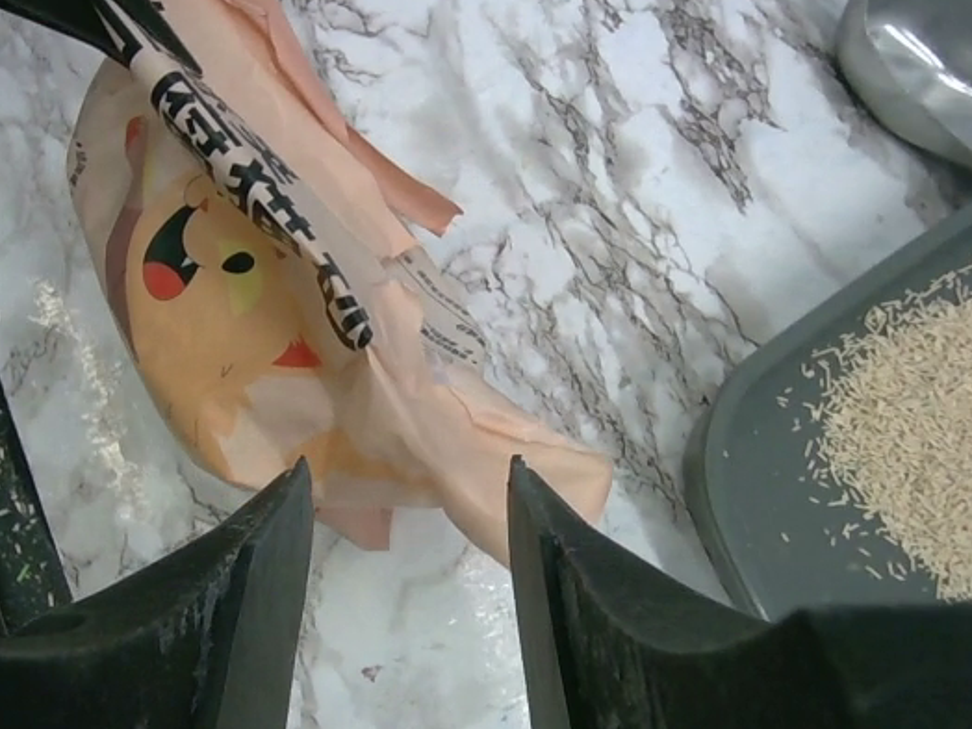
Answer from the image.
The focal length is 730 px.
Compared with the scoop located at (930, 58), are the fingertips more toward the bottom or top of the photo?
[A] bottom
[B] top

[A]

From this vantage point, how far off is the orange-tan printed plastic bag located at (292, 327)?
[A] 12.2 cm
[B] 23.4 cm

[B]

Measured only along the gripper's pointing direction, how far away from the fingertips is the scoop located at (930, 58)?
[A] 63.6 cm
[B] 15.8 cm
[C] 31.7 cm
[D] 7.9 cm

[C]

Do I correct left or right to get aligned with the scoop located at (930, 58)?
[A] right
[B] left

[A]

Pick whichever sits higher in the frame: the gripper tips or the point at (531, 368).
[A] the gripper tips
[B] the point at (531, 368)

[B]

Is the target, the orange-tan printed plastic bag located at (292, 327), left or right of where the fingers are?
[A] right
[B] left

[B]

